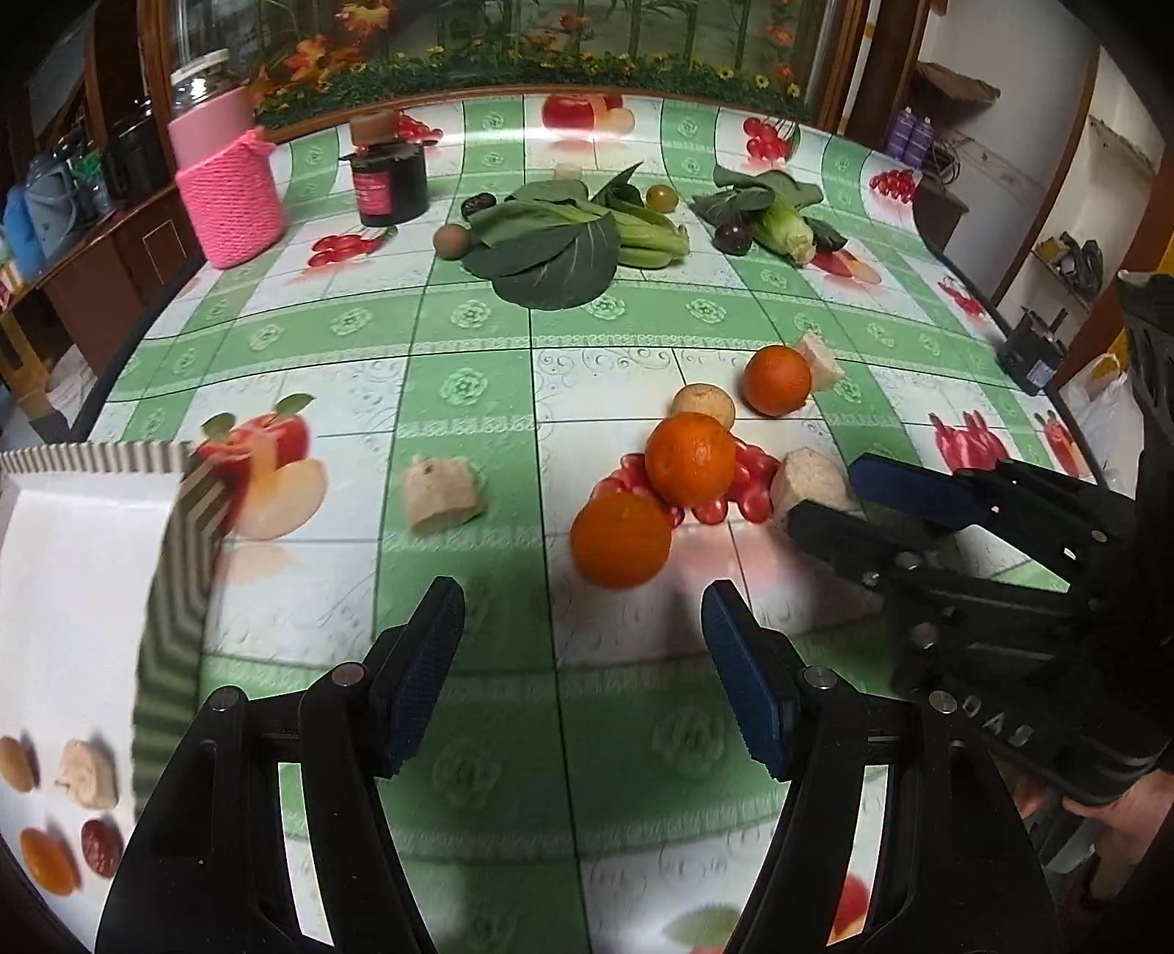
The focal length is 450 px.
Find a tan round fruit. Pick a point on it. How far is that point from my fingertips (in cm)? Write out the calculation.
Where the fingertips would meet: pixel (580, 597), depth ≈ 13.1 cm
Tan round fruit: pixel (704, 406), depth ≈ 16.3 cm
Forward = object depth - fingertip depth = 16.3 - 13.1 = 3.2 cm
Right of the fingertips ≈ 4.6 cm
Down from the fingertips ≈ -6.2 cm
Straight-line distance = sqrt(forward^2 + right^2 + down^2) = sqrt(3.2^2 + 4.6^2 + (-6.2)^2) = 8.4 cm
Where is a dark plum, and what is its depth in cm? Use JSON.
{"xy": [731, 237], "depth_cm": 26.9}
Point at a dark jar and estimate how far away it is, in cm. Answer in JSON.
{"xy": [388, 180], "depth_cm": 24.7}
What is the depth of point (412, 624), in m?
0.09
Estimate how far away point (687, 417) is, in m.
0.15
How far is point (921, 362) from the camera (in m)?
0.24
